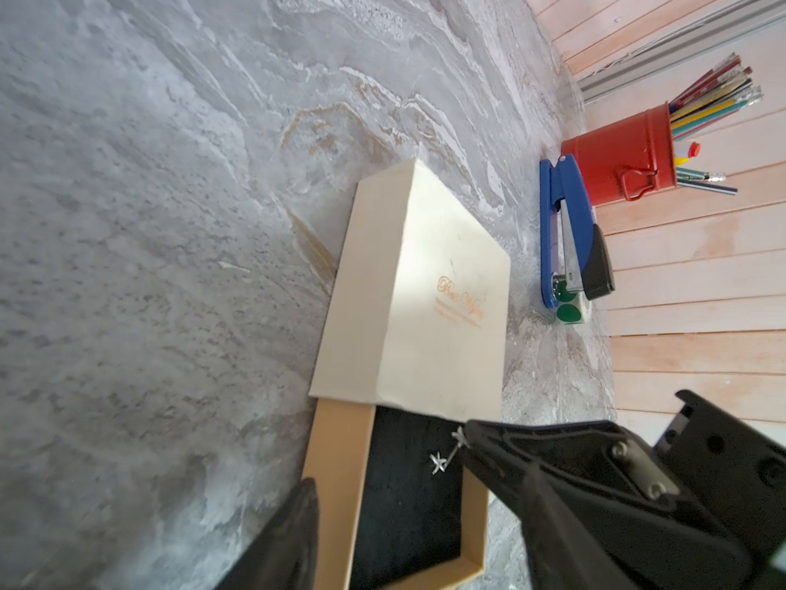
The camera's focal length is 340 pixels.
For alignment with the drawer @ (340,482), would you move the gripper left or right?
left

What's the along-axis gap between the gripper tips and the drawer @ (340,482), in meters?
0.009

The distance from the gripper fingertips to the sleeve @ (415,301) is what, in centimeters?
5.8

